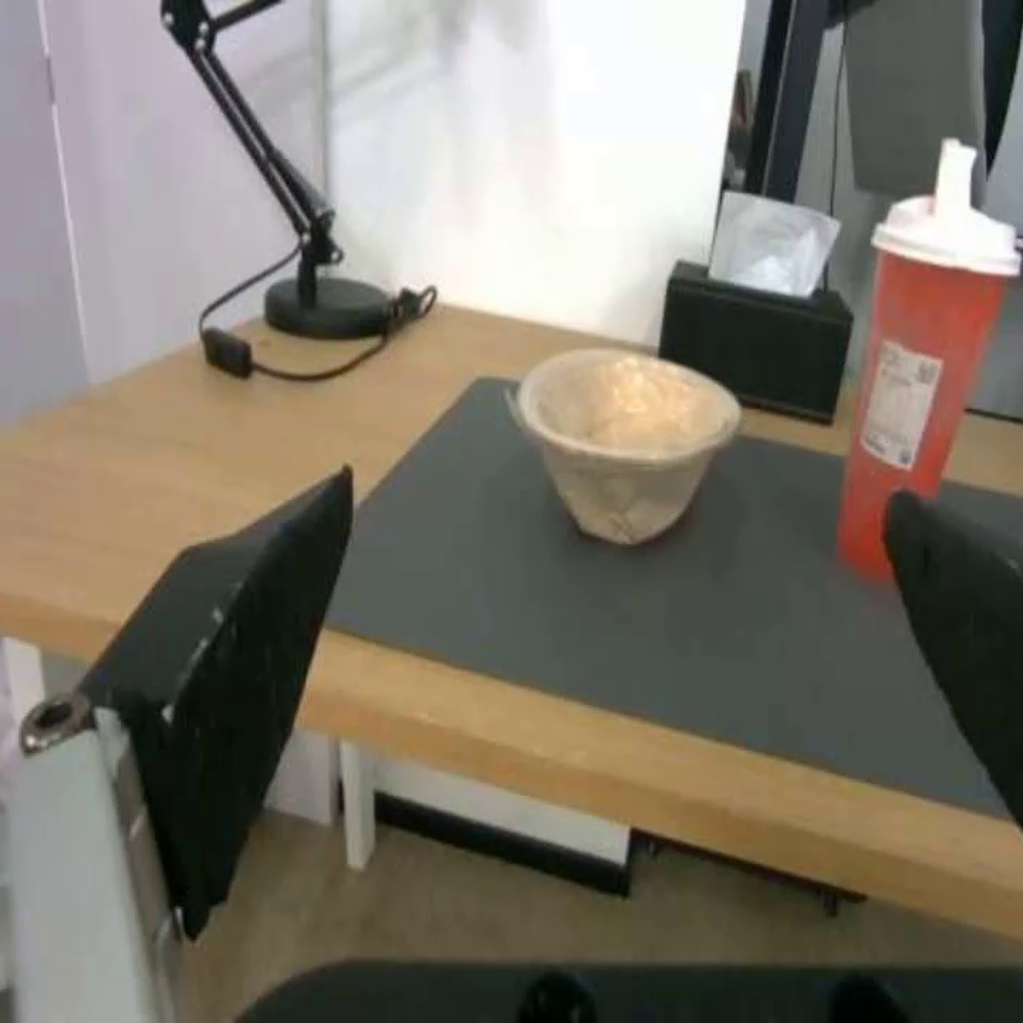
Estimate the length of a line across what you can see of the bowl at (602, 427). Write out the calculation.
Physical span ≈ 13.1 cm
Opposite edges: (525, 378), (697, 487)
Span in pixels = sqrt((697 - 525)^2 + (487 - 378)^2) = 204 px
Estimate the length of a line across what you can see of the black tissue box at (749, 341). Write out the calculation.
Physical span ≈ 19.5 cm
Opposite edges: (663, 324), (844, 360)
Span in pixels = sqrt((844 - 663)^2 + (360 - 324)^2) = 185 px
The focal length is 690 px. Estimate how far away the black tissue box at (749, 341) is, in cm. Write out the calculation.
Depth = focal length * physical span / span in pixels = 690 * 19.5 / 185 = 72.7 cm
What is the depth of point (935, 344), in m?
0.427
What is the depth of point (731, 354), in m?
0.759
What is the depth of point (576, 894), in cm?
125.0
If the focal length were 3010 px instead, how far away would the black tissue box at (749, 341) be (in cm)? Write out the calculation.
Depth = focal length * physical span / span in pixels = 3010 * 19.5 / 185 = 317.3 cm
